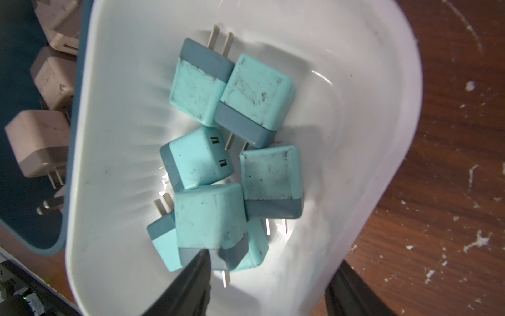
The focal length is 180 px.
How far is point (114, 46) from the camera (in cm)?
10.1
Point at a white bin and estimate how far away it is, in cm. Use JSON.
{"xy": [118, 269], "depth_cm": 14.6}
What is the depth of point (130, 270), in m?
0.152
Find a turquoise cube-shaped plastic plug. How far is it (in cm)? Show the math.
Pixel: (195, 157)
Opposite edges: (166, 170), (224, 149)
Span in pixels = √((224 - 166)² + (170 - 149)²) = 62 px
Real span ≈ 4.5 cm
Distance from the camera = focal length · real span / span in pixels = 180 · 4.5 / 62 = 13.1 cm
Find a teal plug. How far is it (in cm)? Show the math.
Pixel: (209, 206)
Opposite edges: (176, 231), (246, 225)
Span in pixels = √((246 - 176)² + (231 - 225)²) = 70 px
Real span ≈ 4.5 cm
Distance from the camera = focal length · real span / span in pixels = 180 · 4.5 / 70 = 11.6 cm
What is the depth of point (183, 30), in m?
0.123
